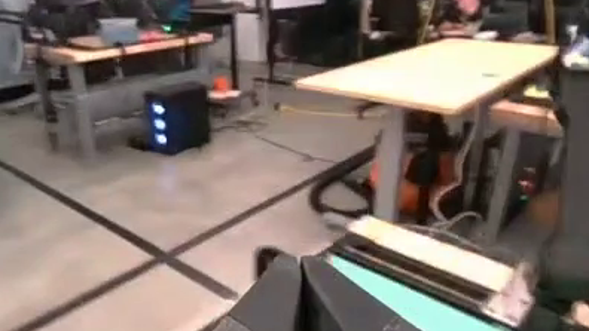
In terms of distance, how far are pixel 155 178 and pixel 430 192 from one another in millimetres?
1929

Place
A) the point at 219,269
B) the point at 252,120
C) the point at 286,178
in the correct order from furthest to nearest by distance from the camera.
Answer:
the point at 252,120, the point at 286,178, the point at 219,269

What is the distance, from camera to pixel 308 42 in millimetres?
4701

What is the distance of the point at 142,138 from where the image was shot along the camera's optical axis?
155.61 inches

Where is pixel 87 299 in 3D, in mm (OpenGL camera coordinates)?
(-953, -613, -2101)

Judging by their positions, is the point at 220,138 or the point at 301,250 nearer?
the point at 301,250

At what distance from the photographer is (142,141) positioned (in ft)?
12.995

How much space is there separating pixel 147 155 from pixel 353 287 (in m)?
4.012

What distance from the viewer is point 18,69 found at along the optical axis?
14.847 ft

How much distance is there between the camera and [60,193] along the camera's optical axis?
3161mm

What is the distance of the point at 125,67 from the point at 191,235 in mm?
1595

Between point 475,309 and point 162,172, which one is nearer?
point 475,309

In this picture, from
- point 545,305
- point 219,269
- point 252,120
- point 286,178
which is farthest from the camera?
point 252,120

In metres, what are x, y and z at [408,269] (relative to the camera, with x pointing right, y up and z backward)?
(0.210, -0.195, -0.910)

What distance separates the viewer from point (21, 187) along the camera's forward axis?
3267 millimetres

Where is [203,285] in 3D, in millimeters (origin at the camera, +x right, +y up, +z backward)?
(-435, -570, -2224)

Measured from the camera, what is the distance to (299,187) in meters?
3.340

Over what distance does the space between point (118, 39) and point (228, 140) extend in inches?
52.05

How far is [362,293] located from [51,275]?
2564 mm

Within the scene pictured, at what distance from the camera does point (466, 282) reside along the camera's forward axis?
0.867 metres

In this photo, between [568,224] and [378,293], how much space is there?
315 millimetres

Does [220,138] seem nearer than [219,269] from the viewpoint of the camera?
No

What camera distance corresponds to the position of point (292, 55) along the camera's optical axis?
15.736 feet
